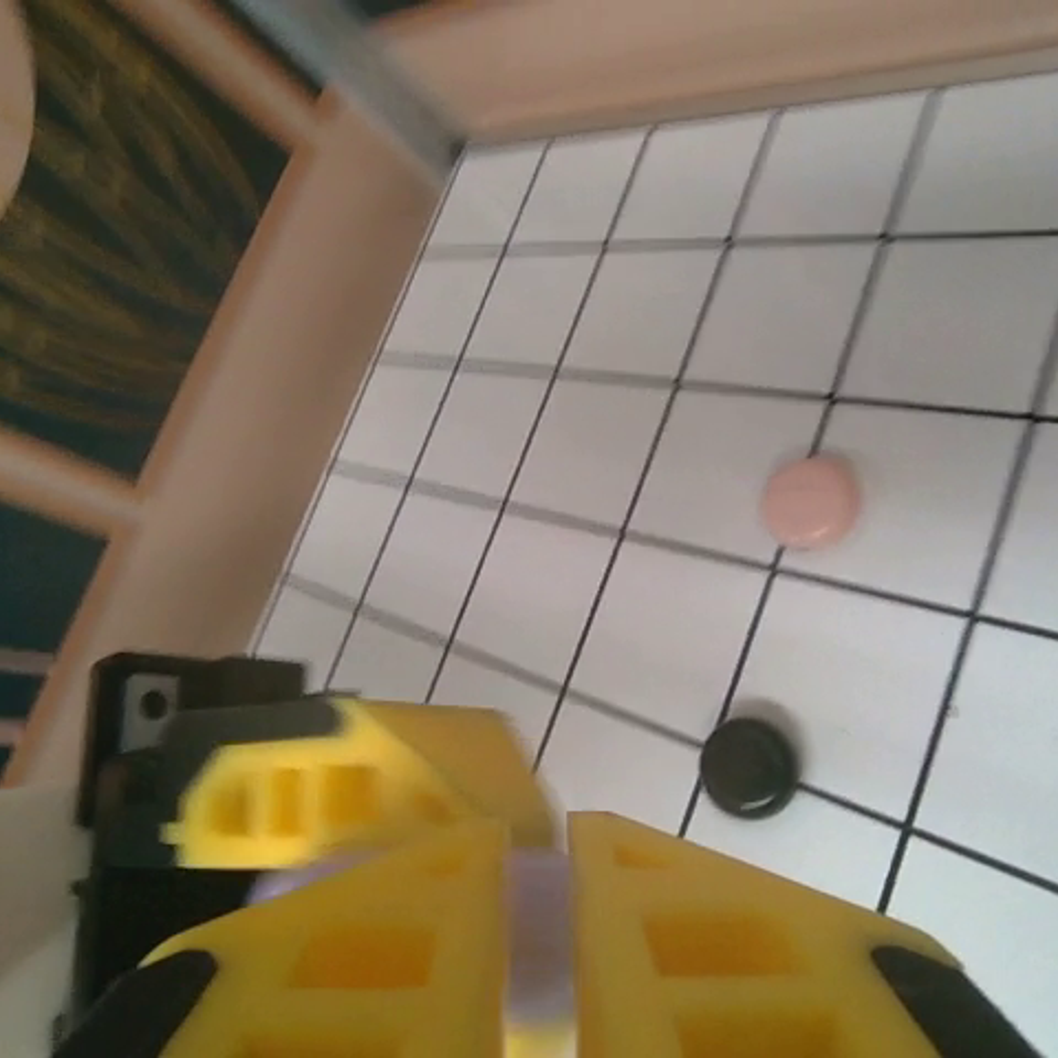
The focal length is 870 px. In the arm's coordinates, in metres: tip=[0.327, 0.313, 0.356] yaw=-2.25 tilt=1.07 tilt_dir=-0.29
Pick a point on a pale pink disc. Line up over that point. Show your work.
Pale pink disc: pixel (812, 501)
Going straight down, the gripper lands at: (1036, 952)
Gap right in the picture ≈ -0.046 m
Gap up in the picture ≈ 0.208 m
Picture right, in the arm's axes = (cos(yaw), sin(yaw)) = (cos(-2.25), sin(-2.25)) = (-0.628, -0.778)
Picture up, in the arm's axes = (-sin(yaw), cos(yaw)) = (0.778, -0.628)
Move = gap right * picture right + gap up * picture up = -0.046 * (-0.628, -0.778) + 0.208 * (0.778, -0.628) = (0.191, -0.095) m
New position = tip + move = (0.327, 0.313) + (0.191, -0.095) = (0.518, 0.218) m
Distance to move = sqrt(0.191^2 + (-0.095)^2) = 0.213 m
Lined up before moving (within 0.02 m)? 0.213 >= 0.02, so no
